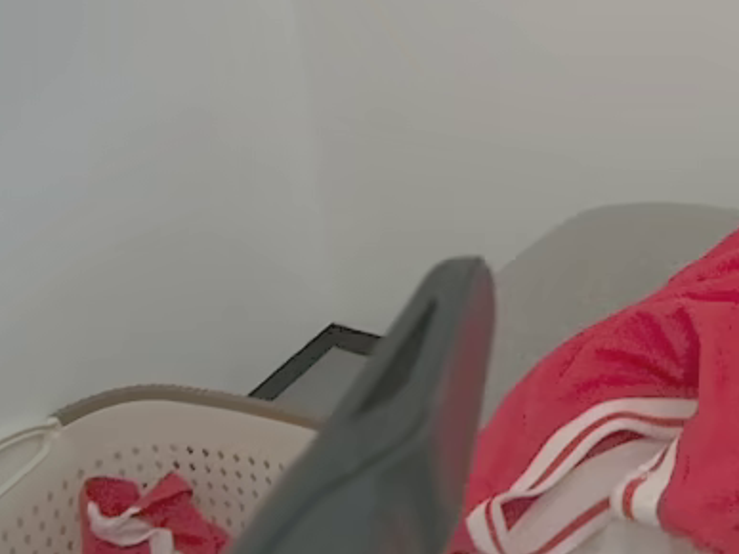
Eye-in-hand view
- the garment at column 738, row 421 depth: 28 cm
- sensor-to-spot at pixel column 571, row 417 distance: 34 cm
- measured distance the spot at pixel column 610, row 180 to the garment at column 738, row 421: 51 cm
